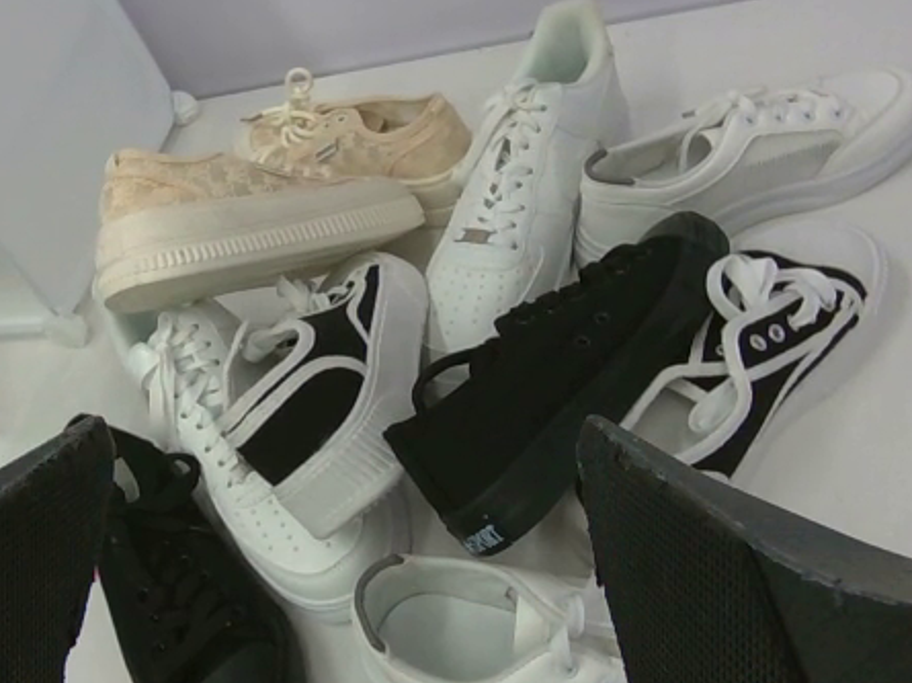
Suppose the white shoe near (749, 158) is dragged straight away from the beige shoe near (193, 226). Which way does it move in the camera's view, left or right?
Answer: right
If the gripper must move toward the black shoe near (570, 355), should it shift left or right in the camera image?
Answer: right
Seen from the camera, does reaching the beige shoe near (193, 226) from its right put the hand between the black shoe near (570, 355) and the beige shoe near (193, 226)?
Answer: yes
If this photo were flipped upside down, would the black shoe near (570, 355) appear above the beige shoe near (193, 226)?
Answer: yes
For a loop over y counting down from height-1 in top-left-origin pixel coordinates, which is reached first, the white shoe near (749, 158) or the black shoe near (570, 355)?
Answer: the black shoe
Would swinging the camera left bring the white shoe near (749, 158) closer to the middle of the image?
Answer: no
